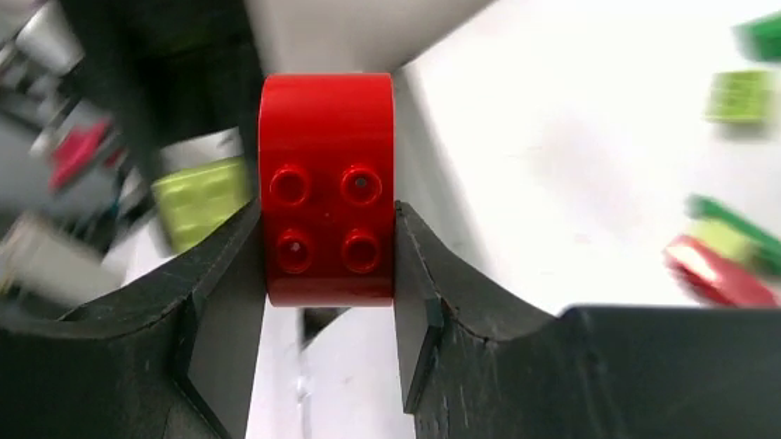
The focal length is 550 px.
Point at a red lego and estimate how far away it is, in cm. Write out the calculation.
Pixel: (326, 125)
Edges: (326, 76), (326, 305)
Span in pixels = 305 - 76 = 229 px
True span ≈ 5.7 cm
Distance from the camera = focal length × true span / span in pixels = 550 × 5.7 / 229 = 13.7 cm
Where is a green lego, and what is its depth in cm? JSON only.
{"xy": [740, 93], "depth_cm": 41.7}
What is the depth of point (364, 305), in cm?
13.7
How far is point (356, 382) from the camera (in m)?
0.50
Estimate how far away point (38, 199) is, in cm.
248.7
